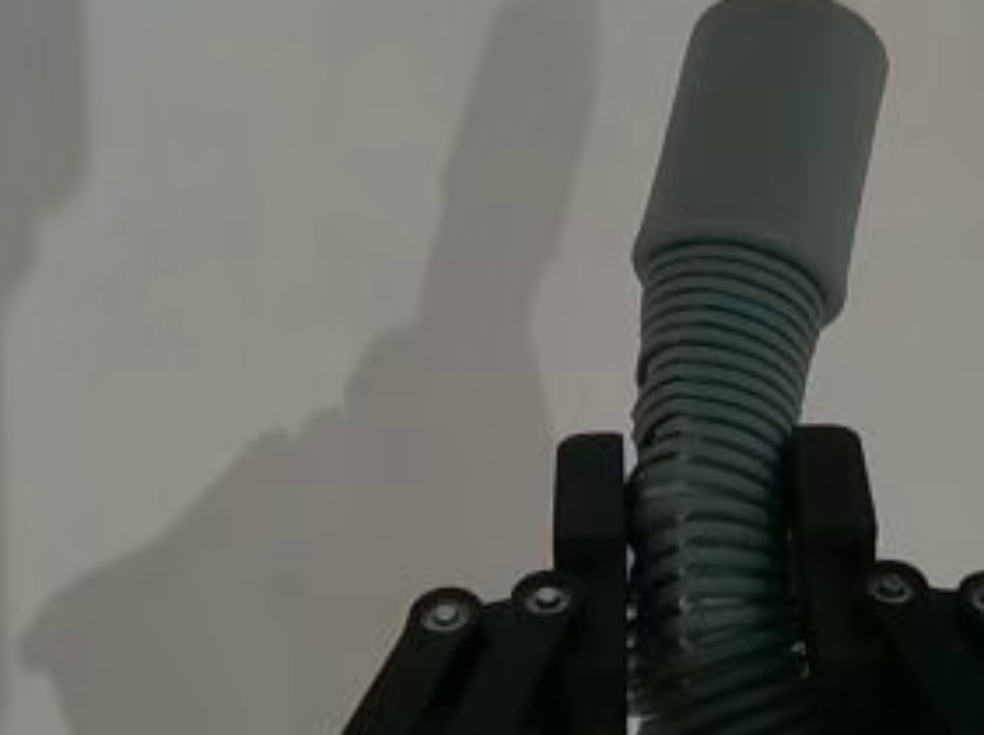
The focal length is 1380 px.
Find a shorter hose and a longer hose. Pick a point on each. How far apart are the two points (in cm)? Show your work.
Shorter hose: at (733, 316), depth ~ 16.5 cm
Longer hose: at (758, 194), depth ~ 16.7 cm
Offset in the image plane ~ 1.5 cm
Depth offset = 16.7 - 16.5 = 0.2 cm
Distance = sqrt(offset in the image plane**2 + depth offset**2) = sqrt(1.5**2 + 0.2**2) = 1.5 cm
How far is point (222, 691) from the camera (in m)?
0.187
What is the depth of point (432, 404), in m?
0.217
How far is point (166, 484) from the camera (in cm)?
18.6
